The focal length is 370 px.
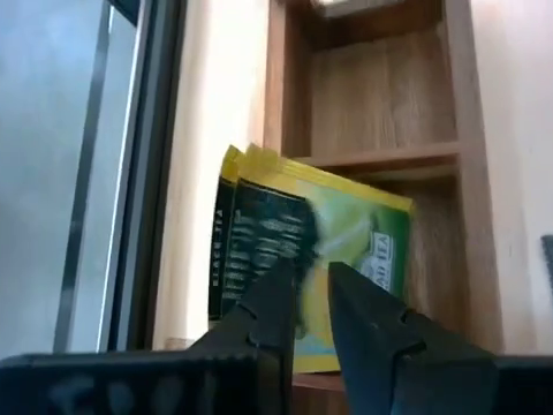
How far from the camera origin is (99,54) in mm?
1653

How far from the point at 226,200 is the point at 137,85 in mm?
156

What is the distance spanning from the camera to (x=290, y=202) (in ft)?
0.420

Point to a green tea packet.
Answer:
[305,274]

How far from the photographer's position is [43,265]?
1.514 metres

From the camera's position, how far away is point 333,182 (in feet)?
0.448

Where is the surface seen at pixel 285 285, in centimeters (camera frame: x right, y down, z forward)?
(0.2, 1.8, 8.8)

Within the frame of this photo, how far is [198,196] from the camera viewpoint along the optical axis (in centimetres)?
21.9

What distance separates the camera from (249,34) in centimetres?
23.0

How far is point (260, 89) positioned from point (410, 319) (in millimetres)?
176

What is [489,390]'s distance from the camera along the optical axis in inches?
1.49

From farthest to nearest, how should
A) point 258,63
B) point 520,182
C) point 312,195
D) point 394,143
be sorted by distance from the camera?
point 258,63 → point 394,143 → point 520,182 → point 312,195

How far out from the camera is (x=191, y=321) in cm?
20.3

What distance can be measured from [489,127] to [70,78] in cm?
192.8

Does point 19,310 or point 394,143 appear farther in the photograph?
point 19,310

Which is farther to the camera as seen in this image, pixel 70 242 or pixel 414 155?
pixel 70 242

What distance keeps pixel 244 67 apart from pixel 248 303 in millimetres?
182

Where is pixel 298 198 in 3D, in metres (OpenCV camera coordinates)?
(0.008, -0.003, 0.130)
